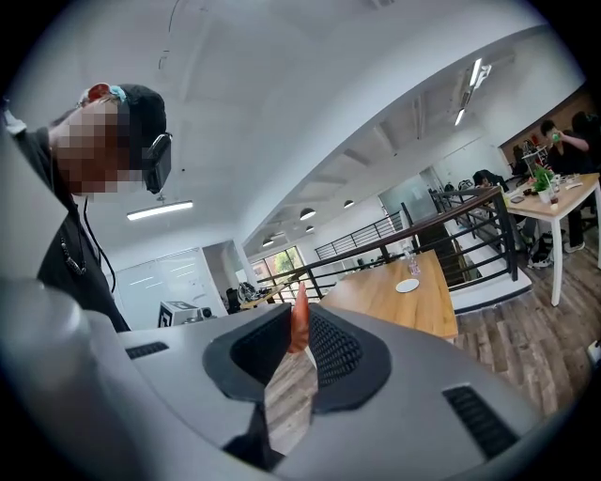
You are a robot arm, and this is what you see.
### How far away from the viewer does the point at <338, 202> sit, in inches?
Somewhere near 286.6 inches.

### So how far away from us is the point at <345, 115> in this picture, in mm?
That's 1193 millimeters.

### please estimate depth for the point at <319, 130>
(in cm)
I'd say 146.2 centimeters.

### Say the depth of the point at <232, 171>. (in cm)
Approximately 282.8 centimeters.

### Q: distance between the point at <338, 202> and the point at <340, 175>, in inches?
The distance is about 79.4 inches.

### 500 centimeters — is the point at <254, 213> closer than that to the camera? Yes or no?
yes

